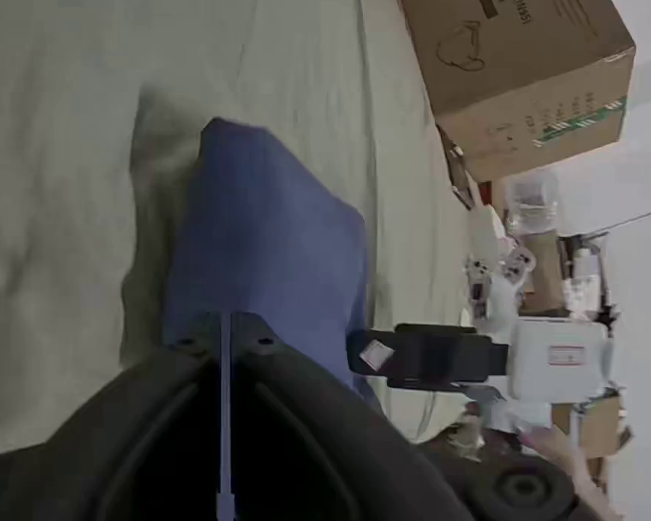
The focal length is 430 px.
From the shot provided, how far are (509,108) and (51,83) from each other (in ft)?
3.110

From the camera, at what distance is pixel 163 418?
0.074m

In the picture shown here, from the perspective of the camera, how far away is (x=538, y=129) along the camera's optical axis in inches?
38.90

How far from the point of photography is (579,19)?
29.11 inches

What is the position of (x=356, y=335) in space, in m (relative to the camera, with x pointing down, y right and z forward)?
(0.059, 0.025, 0.338)

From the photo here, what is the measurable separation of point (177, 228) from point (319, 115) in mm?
214

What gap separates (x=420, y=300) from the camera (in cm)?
55.5

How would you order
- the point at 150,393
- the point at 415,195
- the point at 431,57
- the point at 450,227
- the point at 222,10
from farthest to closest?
the point at 431,57
the point at 450,227
the point at 415,195
the point at 222,10
the point at 150,393

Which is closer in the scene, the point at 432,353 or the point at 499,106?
the point at 432,353

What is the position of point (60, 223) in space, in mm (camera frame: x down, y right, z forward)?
(-10, -106, 149)

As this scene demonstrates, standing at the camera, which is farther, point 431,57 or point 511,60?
point 431,57

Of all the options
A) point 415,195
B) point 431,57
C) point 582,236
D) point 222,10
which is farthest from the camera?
point 582,236

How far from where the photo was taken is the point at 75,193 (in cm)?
15.5

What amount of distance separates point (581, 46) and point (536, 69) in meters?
0.119

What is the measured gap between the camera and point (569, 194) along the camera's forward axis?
2.462 metres

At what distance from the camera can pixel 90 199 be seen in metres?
0.163

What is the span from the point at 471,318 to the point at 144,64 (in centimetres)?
78.9

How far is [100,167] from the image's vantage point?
0.550 ft

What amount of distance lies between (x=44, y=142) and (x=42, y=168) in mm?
12

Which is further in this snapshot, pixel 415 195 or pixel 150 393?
pixel 415 195

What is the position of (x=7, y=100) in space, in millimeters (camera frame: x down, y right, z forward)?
(-58, -126, 127)

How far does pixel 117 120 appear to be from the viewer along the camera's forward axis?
6.99 inches

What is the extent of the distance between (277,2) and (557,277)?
179.1 cm
